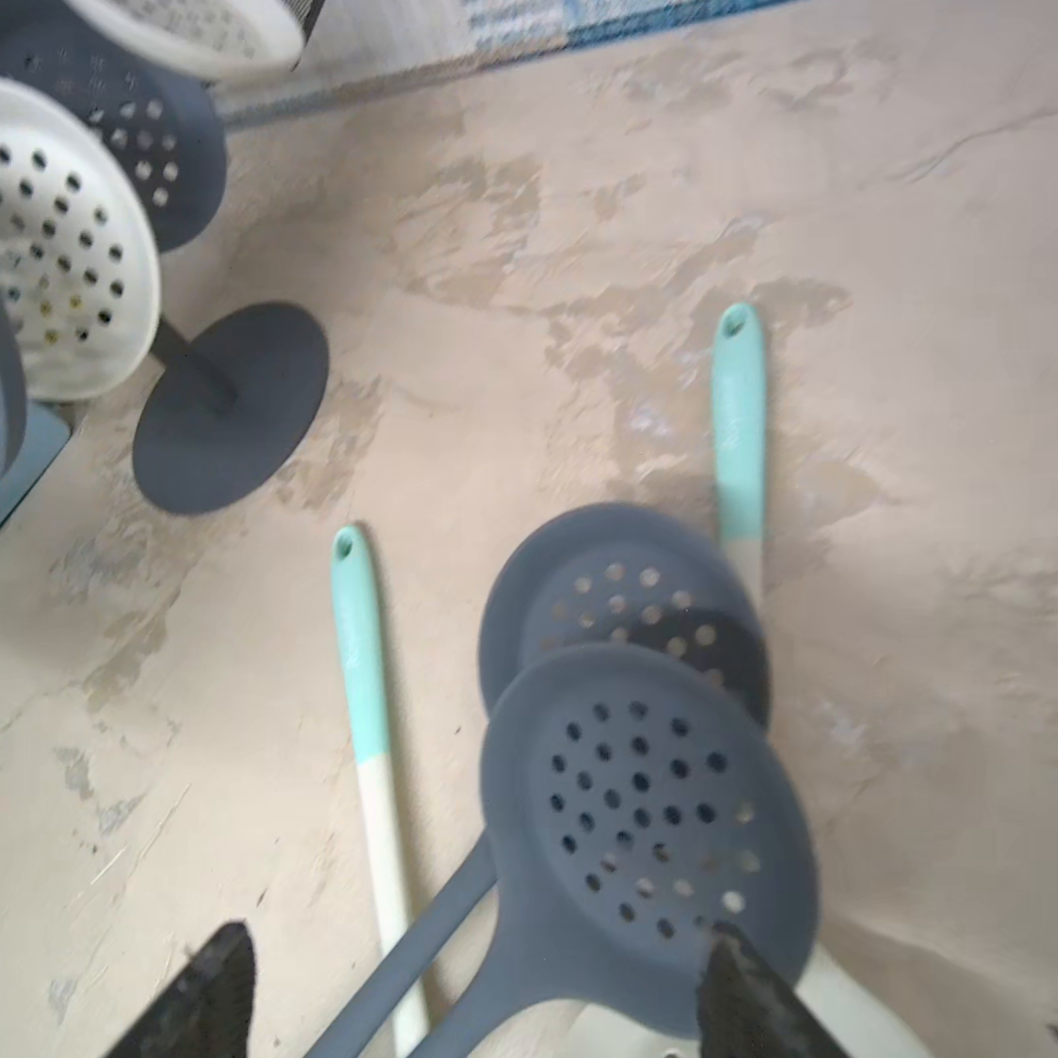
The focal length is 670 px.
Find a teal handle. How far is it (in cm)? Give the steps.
Pixel: (351, 569)
Endpoints: (346, 526), (375, 755)
Apparent size = √((375 - 346)² + (755 - 526)²) = 231 px
Actual size ≈ 10.6 cm
Depth = focal length · actual size / apparent size = 670 · 10.6 / 231 = 30.7 cm
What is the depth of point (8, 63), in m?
0.262
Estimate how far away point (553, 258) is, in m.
0.347
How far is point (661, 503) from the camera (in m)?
0.274
